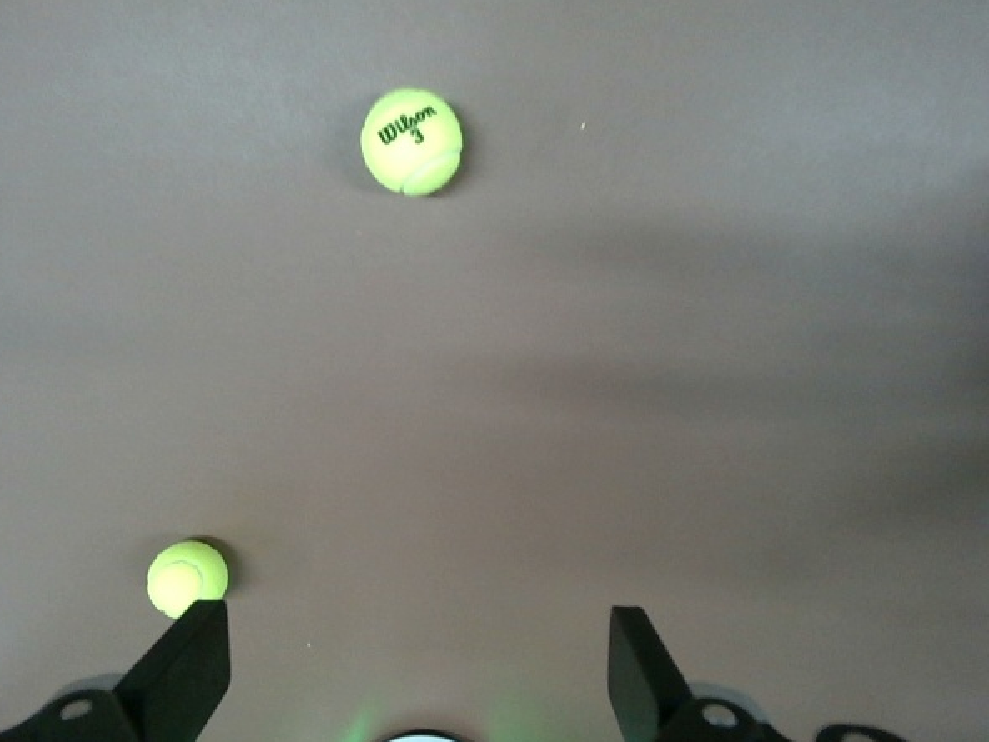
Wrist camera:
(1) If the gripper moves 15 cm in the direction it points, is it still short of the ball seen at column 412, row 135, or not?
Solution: yes
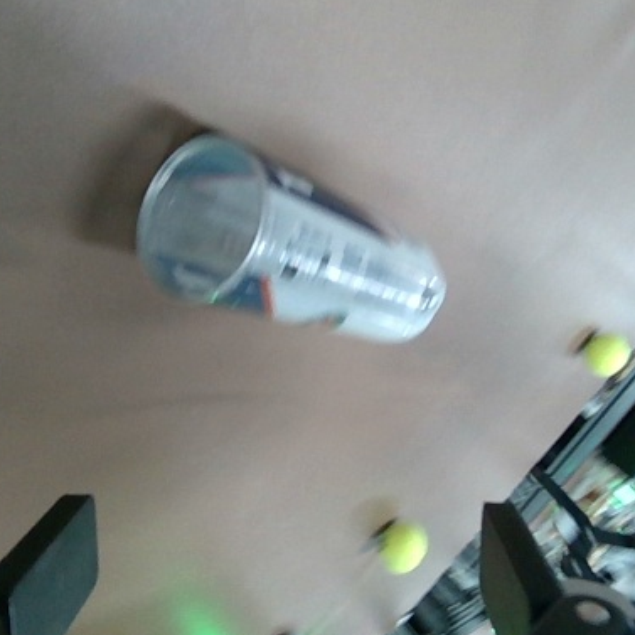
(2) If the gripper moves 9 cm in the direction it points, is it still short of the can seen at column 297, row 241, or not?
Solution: yes
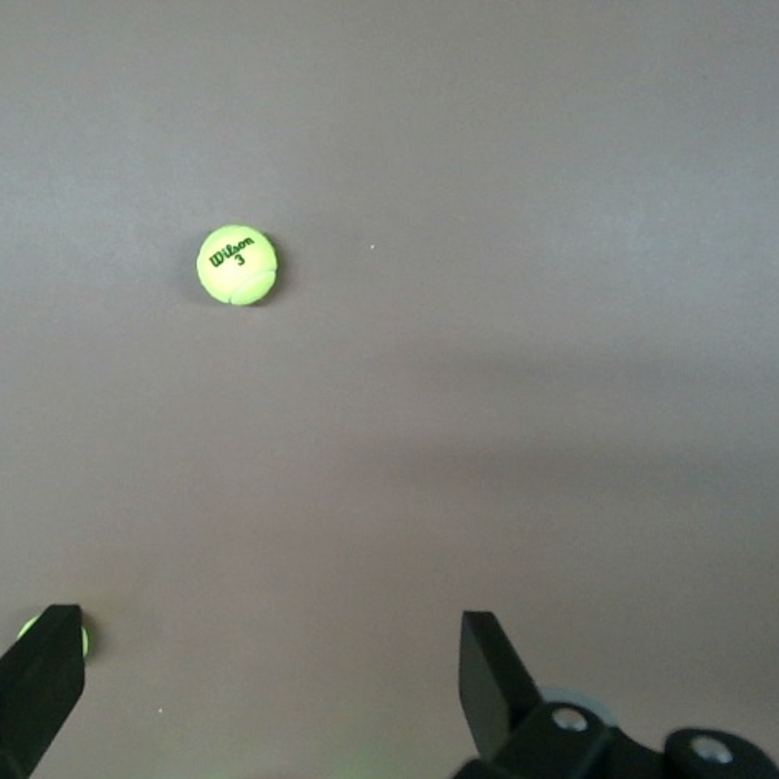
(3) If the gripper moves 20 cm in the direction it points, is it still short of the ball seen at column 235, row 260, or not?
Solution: yes
